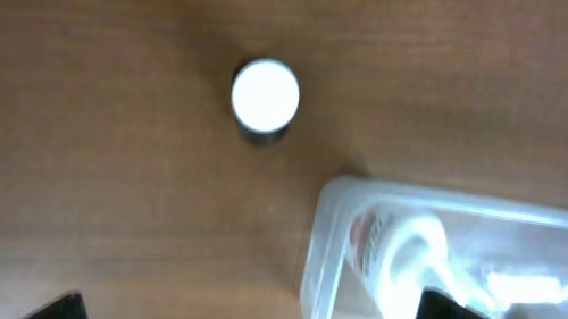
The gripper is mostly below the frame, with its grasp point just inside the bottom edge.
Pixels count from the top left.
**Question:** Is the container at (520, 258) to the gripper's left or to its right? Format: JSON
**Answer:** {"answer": "right"}

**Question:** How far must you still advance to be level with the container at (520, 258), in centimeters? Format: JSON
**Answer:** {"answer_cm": 16.7}

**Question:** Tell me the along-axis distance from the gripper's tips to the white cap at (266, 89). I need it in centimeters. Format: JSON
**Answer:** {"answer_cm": 9.0}

